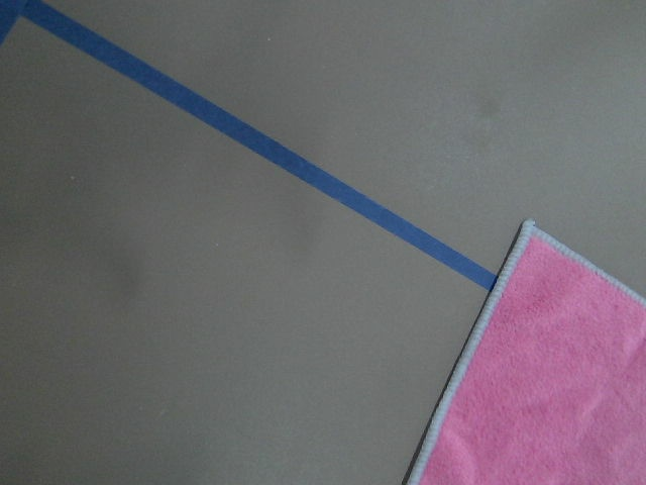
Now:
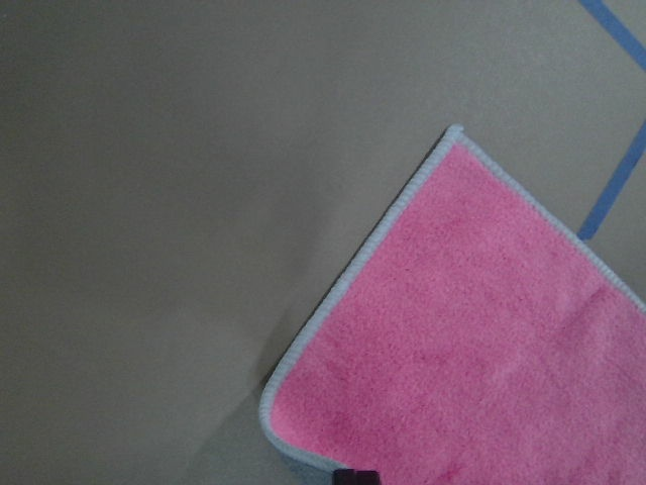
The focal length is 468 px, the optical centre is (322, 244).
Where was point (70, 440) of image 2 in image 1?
out of view
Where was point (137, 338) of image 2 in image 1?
out of view
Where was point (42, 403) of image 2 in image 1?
out of view
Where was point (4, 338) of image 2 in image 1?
out of view
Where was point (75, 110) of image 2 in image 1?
out of view
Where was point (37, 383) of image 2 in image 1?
out of view
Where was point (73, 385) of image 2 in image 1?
out of view
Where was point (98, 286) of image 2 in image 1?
out of view
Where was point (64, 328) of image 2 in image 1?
out of view
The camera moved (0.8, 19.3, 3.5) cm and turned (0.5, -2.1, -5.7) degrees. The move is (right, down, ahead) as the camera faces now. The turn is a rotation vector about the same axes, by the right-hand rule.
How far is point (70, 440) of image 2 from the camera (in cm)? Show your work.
Same point in image 1: out of view, so can't triangulate
Depth by eye ≈ 20.3 cm
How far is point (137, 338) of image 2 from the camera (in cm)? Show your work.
Same point in image 1: out of view, so can't triangulate
Depth by eye ≈ 20.7 cm
